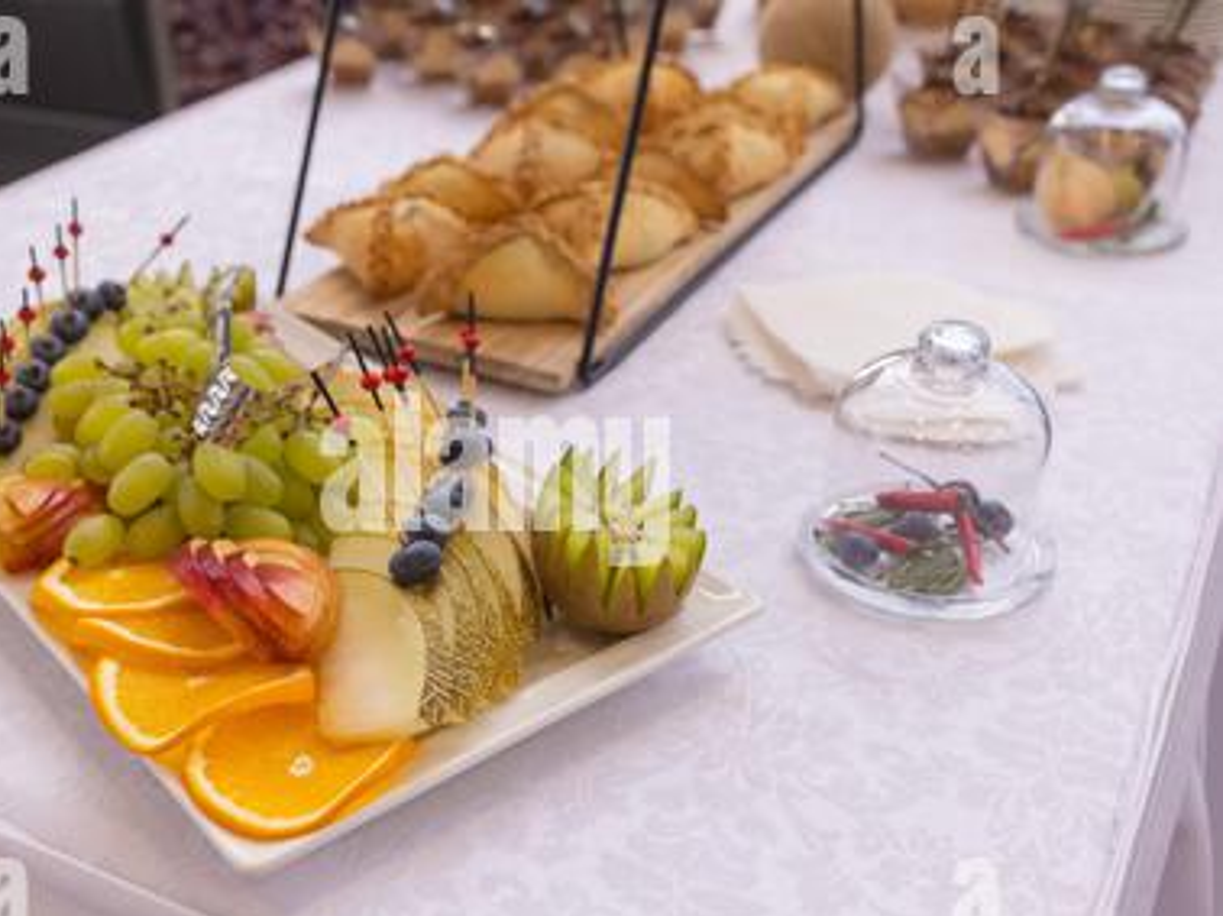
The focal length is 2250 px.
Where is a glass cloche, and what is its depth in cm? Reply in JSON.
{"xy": [936, 483], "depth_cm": 94.0}
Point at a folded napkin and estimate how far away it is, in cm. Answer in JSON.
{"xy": [878, 325], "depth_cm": 111.5}
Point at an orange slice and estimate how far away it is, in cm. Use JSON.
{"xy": [283, 771], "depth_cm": 75.9}
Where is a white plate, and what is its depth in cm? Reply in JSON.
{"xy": [448, 749], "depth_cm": 78.0}
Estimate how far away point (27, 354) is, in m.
0.963
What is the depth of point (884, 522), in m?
0.919
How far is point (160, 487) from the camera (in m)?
0.852
